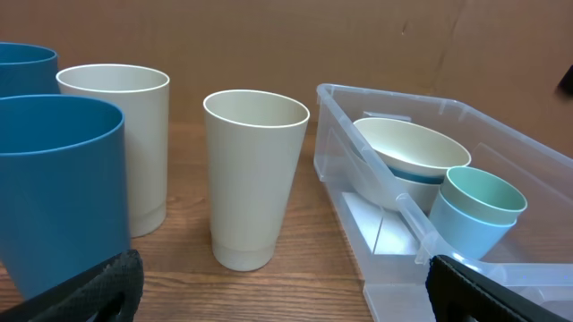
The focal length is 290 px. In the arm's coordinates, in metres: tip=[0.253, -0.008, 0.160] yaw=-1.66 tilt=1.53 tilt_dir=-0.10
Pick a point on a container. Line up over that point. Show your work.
Container: pixel (542, 274)
Spot straight below the gripper: below the image
Error right in the image: about 0.174 m
Error up in the image: about 0.060 m
Image right, in the arm's axes = (cos(yaw), sin(yaw)) = (cos(-1.66), sin(-1.66)) = (-0.089, -0.996)
Image up, in the arm's axes = (-sin(yaw), cos(yaw)) = (0.996, -0.089)
Move = error right * image right + error up * image up = 0.174 * (-0.089, -0.996) + 0.060 * (0.996, -0.089) = (0.044, -0.179) m
New position = tip + move = (0.253, -0.008) + (0.044, -0.179) = (0.297, -0.187) m
Distance to move = sqrt(0.044^2 + (-0.179)^2) = 0.184 m
Lined up already (within 0.02 m)? 0.184 >= 0.02, so no
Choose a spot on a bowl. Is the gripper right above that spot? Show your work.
Bowl: pixel (418, 152)
Spot straight below the gripper: below the image
Error right in the image: about 0.238 m
Error up in the image: about 0.363 m
Image right, in the arm's axes = (cos(yaw), sin(yaw)) = (cos(-1.66), sin(-1.66)) = (-0.089, -0.996)
Image up, in the arm's axes = (-sin(yaw), cos(yaw)) = (0.996, -0.089)
Move = error right * image right + error up * image up = 0.238 * (-0.089, -0.996) + 0.363 * (0.996, -0.089) = (0.340, -0.269) m
New position = tip + move = (0.253, -0.008) + (0.340, -0.269) = (0.593, -0.277) m
Distance to move = sqrt(0.340^2 + (-0.269)^2) = 0.434 m
Lined up (within 0.02 m)? 0.434 >= 0.02, so no
